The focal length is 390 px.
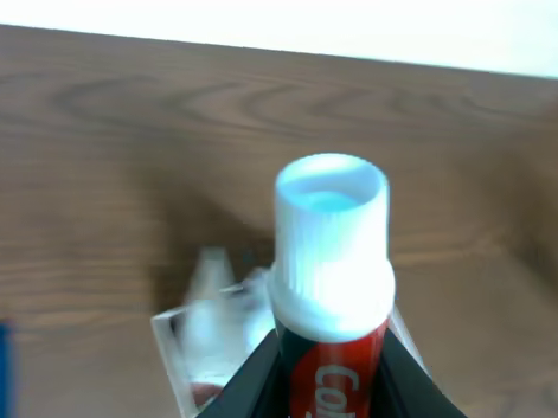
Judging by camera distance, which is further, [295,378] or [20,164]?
[20,164]

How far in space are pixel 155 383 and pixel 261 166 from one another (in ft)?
0.860

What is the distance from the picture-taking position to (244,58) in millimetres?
553

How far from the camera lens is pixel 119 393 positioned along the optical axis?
0.352m

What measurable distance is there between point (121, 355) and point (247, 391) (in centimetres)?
34.6

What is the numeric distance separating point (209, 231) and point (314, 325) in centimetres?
37.7

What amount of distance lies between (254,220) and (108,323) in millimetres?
178

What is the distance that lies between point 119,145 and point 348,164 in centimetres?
42.6

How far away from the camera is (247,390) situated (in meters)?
0.064

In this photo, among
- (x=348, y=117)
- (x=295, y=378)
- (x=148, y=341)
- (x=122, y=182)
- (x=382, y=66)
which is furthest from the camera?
(x=382, y=66)

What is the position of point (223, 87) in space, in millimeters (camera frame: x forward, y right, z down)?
(522, -72, -162)

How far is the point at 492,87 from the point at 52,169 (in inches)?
28.64

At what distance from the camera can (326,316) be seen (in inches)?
2.58

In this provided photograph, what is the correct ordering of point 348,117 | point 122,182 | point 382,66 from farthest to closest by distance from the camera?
point 382,66
point 348,117
point 122,182

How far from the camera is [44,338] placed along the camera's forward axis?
1.168ft

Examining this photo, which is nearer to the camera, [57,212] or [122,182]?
[57,212]

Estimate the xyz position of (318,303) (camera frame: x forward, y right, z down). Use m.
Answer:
(0.065, 0.007, 0.016)

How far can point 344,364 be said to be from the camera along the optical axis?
7.0cm

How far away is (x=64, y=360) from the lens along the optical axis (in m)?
0.352

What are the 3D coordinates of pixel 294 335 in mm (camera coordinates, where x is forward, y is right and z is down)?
(70, 3, 23)

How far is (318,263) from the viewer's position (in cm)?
6.4

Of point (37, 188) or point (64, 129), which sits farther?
point (64, 129)

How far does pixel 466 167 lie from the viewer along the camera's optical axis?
0.588 meters
